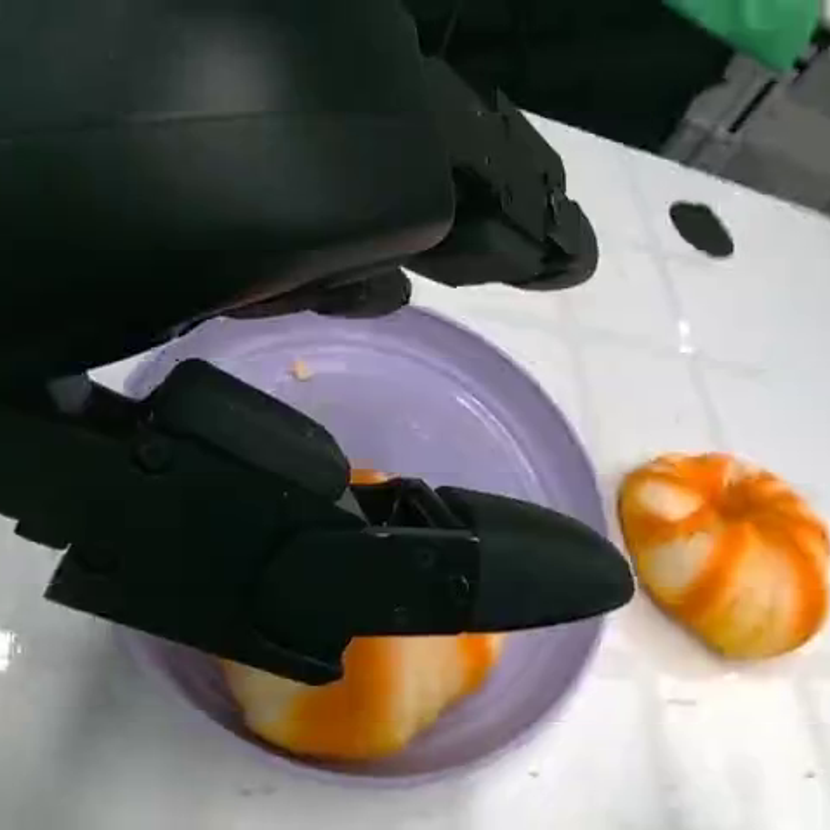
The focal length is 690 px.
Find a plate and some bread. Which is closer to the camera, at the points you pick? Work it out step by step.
Plate: at (459, 398), depth ≈ 32.2 cm
Bread: at (363, 697), depth ≈ 19.8 cm
Depths: 19.8 < 32.2
Answer: bread
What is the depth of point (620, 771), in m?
0.26
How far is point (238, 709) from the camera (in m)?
0.20
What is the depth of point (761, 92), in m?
0.69
